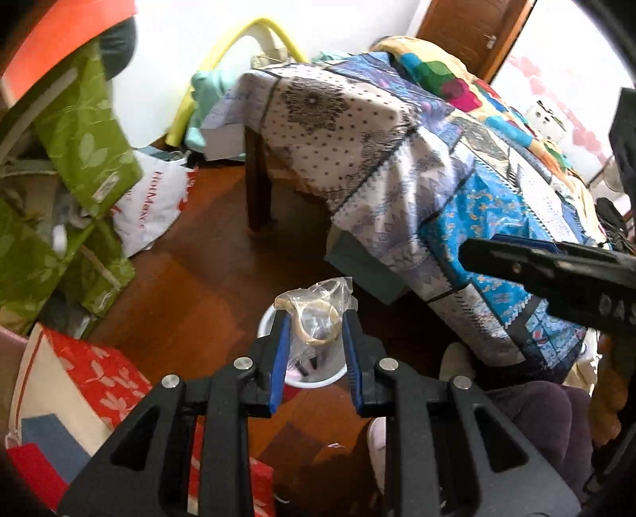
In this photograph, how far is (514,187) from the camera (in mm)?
323

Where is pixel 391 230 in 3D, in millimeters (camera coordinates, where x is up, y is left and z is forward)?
(36, -100, 325)

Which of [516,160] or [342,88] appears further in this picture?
[516,160]

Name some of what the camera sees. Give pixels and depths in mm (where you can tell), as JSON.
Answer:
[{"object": "small white trash bin", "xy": [266, 320]}, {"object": "tape roll", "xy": [316, 314], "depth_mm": 122}]

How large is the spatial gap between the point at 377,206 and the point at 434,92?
22.94 inches

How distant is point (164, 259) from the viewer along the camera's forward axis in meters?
0.589

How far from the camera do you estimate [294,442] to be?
45.5 cm

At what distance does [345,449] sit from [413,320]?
1.328 feet

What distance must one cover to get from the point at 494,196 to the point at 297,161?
0.999 ft

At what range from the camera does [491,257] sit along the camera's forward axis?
88mm

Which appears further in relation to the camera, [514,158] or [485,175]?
[514,158]

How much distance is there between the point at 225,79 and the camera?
554 mm

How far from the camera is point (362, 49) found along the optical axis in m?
1.374

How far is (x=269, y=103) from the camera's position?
30.8cm

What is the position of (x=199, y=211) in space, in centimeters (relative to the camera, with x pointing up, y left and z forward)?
(13.7, 36.6, 67.9)

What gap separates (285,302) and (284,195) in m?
0.679

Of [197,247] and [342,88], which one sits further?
[197,247]

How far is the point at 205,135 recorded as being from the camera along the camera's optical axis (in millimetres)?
369
